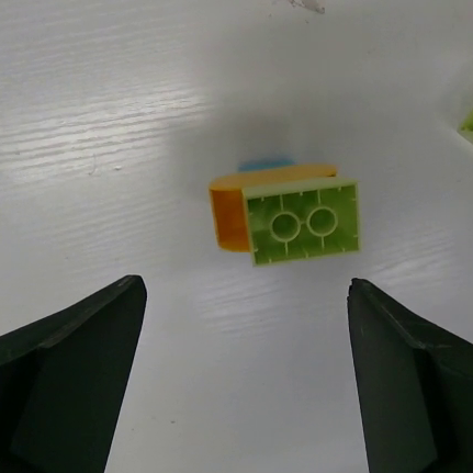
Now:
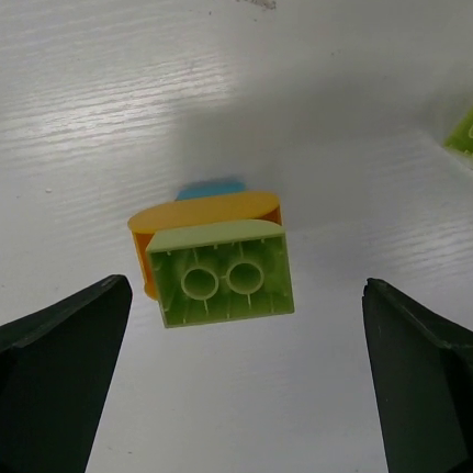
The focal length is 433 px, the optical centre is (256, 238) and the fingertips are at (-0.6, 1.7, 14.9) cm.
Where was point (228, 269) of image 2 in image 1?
[309, 215]
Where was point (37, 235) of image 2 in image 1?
[105, 209]
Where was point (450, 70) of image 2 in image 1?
[464, 67]
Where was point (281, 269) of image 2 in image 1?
[352, 214]
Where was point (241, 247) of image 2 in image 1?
[319, 196]
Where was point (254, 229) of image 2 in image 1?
[331, 180]
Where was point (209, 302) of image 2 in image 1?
[289, 245]
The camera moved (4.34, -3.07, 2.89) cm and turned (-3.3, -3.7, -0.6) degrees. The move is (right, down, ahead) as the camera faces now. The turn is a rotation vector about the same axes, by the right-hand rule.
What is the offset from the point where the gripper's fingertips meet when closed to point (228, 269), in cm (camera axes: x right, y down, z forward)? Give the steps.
In image 1: (309, 215)
Lens distortion: small
Corrected for the turn = (309, 215) rotated by (3.3, 3.7, 0.6) degrees = (338, 190)
Parallax in x = 338 - 228 = 110 px
Pixels from centre = 338 - 256 = 82 px
Depth = (focal length * move right - pixels from centre * move ahead) / parallax = (433 * 4.34 - 82 * 2.89) / 110 = (1879.22 - 236.98) / 110 = 1642.24 / 110 = 14.9 cm
Right of the camera = (x - centre x) * depth / focal length = (228 - 256) * 14.9 / 433 = -1.0 cm
Down from the camera = (y - centre y) * depth / focal length = (269 - 238) * 14.9 / 433 = 1.1 cm
From the fingertips = (right, down, depth) - fingertips = (-1.0, 1.1, 14.9) - (-0.6, 1.7, 14.9) = (-0.4, -0.6, 0.0) cm
If I closed now, would that point be between the fingertips? yes
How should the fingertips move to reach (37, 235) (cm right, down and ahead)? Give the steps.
In image 1: (105, 209)
Lens distortion: small
Corrected for the turn = (105, 209) rotated by (3.3, 3.7, 0.6) degrees = (135, 183)
Parallax in x = 135 - 37 = 98 px
Pixels from centre = 135 - 256 = -121 px
Depth = (focal length * move right - pixels from centre * move ahead) / parallax = (433 * 4.34 - (-121) * 2.89) / 98 = (1879.22 - (-349.69)) / 98 = 2228.91 / 98 = 22.7 cm
Right of the camera = (x - centre x) * depth / focal length = (37 - 256) * 22.7 / 433 = -11.5 cm
Down from the camera = (y - centre y) * depth / focal length = (235 - 238) * 22.7 / 433 = -0.2 cm
From the fingertips = (right, down, depth) - fingertips = (-11.5, -0.2, 22.7) - (-0.6, 1.7, 14.9) = (-10.9, -1.9, 7.8) cm
If I closed now, would that point be between the fingertips? no
